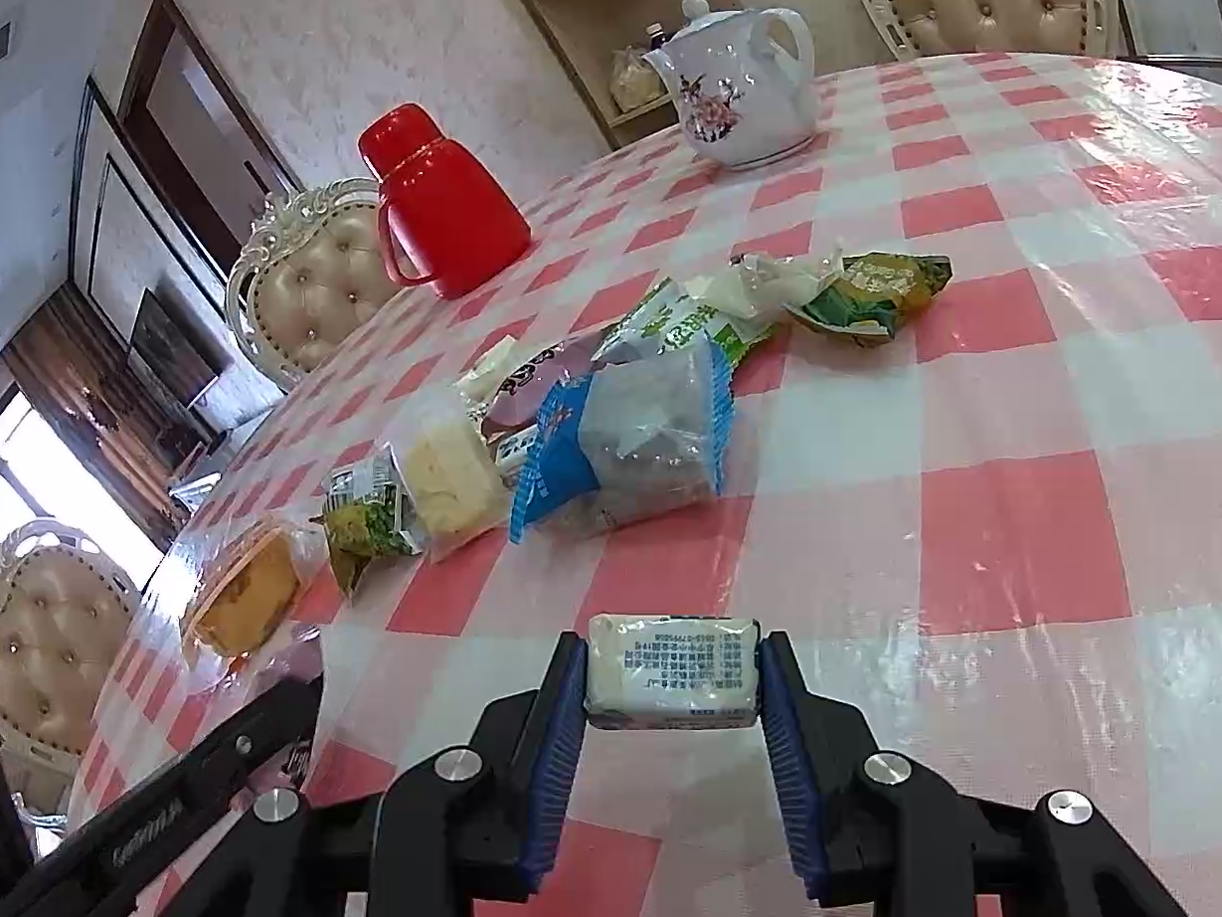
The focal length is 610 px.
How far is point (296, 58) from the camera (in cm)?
109.3
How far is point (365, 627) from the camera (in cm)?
26.1
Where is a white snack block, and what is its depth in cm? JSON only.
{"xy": [674, 670], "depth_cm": 11.9}
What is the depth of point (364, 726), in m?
0.213
